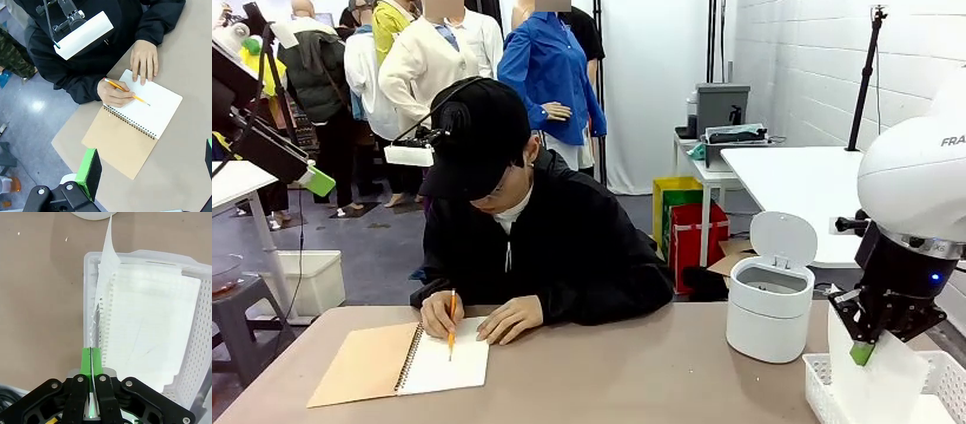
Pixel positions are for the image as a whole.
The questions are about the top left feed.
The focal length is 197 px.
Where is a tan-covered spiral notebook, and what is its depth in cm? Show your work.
Location: (135, 119)
Edges: (106, 161), (154, 83)
Size in pixels = sqrt((154 - 106)^2 + (161 - 83)^2) = 92 px
True size: about 28.0 cm
Depth = focal length * true size / size in pixels = 197 * 28.0 / 92 = 60.0 cm
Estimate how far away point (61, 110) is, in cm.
170.9
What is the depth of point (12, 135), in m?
1.807
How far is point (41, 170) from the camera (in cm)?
159.0
